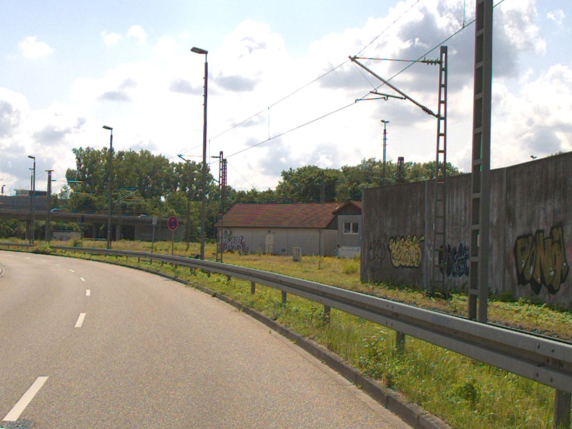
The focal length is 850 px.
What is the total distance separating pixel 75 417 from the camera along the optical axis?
7.29 meters

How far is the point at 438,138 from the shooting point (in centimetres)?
2774

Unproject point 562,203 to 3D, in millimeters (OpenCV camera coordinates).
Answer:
(7398, -272, 23477)

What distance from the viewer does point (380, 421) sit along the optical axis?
292 inches

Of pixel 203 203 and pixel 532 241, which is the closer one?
pixel 532 241

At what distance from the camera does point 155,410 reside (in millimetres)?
7695

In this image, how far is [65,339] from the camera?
13.1m

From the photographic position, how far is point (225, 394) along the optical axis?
27.9ft

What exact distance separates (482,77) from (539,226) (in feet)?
47.6

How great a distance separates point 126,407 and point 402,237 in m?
28.0

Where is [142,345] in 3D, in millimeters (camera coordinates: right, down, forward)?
(-2145, 1858, 12495)

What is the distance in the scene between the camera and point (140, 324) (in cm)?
1553

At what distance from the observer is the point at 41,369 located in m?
9.99

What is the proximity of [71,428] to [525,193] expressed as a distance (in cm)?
2114

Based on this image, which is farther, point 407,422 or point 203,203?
point 203,203

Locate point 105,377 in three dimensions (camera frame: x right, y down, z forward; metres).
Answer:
(-2.06, 1.77, 9.52)

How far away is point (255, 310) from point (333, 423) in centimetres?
1047

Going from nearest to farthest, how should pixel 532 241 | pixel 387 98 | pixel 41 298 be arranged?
pixel 41 298 → pixel 532 241 → pixel 387 98

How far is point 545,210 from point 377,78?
6.61m

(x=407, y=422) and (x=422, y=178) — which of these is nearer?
(x=407, y=422)

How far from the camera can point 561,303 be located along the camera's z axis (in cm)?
2310

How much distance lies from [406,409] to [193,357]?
4.15 metres

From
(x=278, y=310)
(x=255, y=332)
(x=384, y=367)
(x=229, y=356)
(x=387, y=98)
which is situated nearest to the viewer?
(x=384, y=367)
